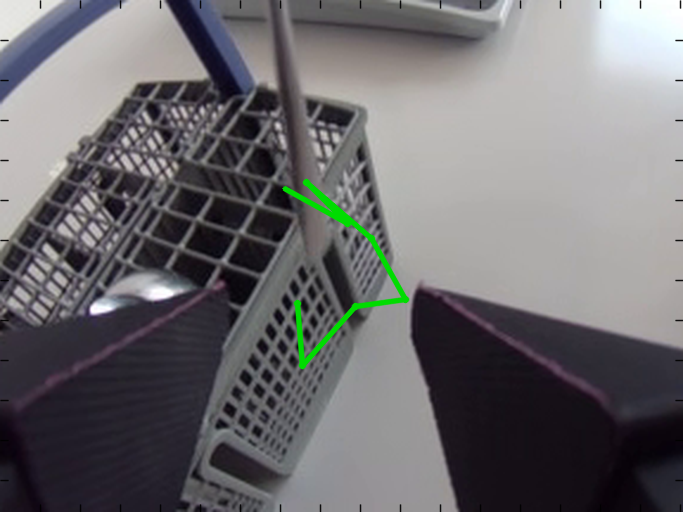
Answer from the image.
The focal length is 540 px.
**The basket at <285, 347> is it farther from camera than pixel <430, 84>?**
No.

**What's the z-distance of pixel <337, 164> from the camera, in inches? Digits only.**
8.7

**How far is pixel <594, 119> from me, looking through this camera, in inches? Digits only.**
14.0

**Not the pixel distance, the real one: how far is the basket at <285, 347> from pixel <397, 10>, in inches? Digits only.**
12.9

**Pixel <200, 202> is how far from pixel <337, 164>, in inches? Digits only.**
2.5

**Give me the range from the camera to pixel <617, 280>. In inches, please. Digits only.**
11.3

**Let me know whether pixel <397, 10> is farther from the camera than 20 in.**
No.

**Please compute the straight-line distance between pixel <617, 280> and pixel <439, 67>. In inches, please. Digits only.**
9.2

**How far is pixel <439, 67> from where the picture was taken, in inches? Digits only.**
16.6

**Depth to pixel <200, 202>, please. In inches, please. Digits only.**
9.2

